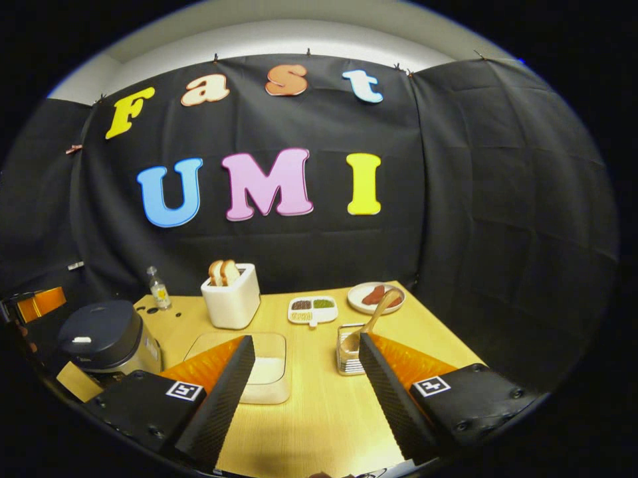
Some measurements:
Could you work out the distance between the wooden spoon near (373, 318) and the divided dish near (312, 309)?
12.2 inches
Depth-wise, the divided dish near (312, 309) or the wooden spoon near (373, 318): which comes first?
The wooden spoon
Tell me how far into the scene the small bottle near (158, 289) sits, measured from the camera.
23.9 inches
What is the depth value of the white toaster near (230, 302)?
21.4 inches
From the camera, how far is pixel (272, 258)?
35.3 inches
